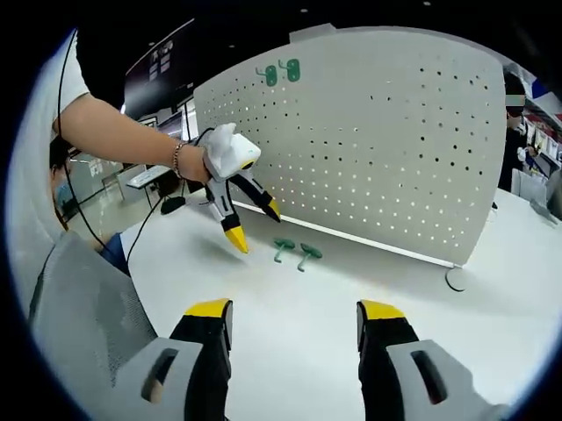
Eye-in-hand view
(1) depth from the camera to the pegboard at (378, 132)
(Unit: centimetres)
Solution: 23.2 centimetres
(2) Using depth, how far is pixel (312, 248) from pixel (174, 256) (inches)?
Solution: 11.4 inches
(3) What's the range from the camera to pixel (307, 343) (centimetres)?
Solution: 18.2 centimetres
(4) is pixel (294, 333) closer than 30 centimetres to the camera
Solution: yep
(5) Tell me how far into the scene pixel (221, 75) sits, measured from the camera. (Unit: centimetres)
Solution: 33.4 centimetres
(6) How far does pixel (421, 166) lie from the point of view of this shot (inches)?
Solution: 8.4 inches
